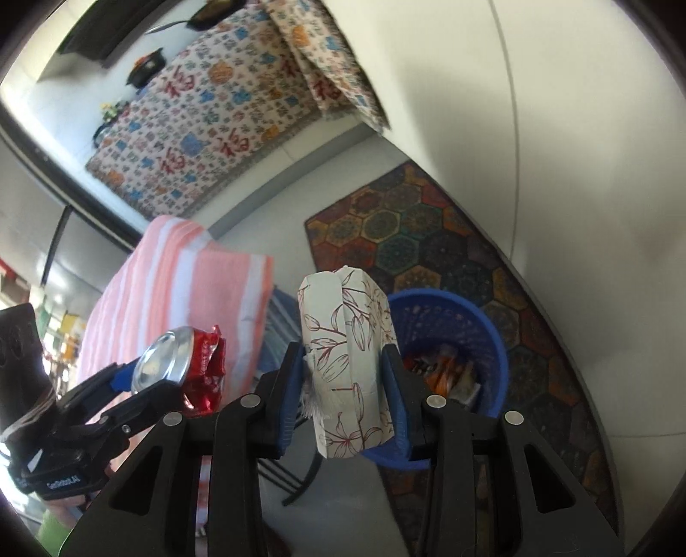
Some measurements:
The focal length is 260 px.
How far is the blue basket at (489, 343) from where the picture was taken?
About 30.6 cm.

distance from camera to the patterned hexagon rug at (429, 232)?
About 69.9 cm.

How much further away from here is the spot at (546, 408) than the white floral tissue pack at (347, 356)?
About 27.5 cm.

